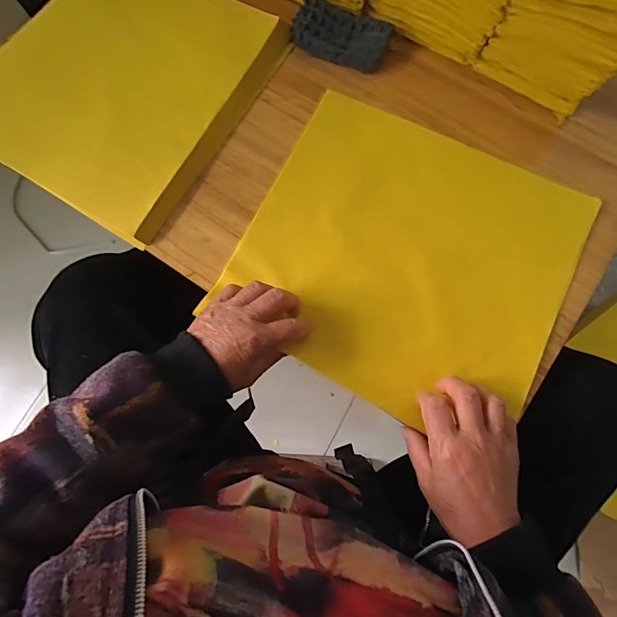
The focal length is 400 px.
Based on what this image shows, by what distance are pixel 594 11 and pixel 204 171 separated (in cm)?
38.9

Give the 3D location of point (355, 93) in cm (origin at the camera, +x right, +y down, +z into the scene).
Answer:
(5.3, -24.2, 46.0)

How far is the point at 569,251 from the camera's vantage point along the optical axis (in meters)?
0.402

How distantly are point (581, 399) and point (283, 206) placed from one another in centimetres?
37.5

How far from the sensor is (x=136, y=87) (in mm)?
441

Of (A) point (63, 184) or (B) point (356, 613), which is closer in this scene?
(B) point (356, 613)

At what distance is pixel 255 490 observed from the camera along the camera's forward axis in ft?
1.002

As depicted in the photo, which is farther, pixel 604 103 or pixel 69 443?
pixel 604 103

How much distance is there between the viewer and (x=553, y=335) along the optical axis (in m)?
0.386

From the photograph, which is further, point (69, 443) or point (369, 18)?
point (369, 18)

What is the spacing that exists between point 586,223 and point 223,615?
460 mm

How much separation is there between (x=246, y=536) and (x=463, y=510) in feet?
0.547

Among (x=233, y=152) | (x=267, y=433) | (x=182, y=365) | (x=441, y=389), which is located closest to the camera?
(x=182, y=365)

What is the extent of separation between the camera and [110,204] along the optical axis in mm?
424

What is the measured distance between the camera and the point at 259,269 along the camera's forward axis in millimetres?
413

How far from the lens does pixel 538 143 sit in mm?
438

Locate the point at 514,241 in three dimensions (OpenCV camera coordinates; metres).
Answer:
(0.210, -0.068, 0.406)

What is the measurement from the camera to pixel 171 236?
0.429 meters

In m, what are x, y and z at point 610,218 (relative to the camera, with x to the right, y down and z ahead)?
(0.312, -0.093, 0.410)

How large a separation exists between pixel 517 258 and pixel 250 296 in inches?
10.65

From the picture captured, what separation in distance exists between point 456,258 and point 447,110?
0.609 ft

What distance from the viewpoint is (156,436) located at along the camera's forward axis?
0.304 meters

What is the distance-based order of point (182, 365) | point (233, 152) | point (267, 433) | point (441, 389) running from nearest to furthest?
1. point (182, 365)
2. point (441, 389)
3. point (233, 152)
4. point (267, 433)
